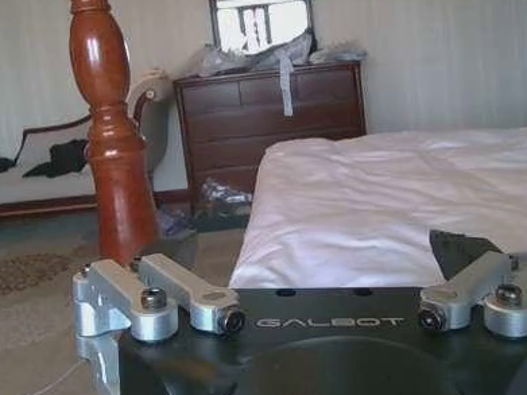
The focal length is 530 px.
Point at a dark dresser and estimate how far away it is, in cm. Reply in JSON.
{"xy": [231, 113], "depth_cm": 335.2}
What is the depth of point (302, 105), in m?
3.350
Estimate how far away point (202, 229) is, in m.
3.090
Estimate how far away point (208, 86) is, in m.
3.333
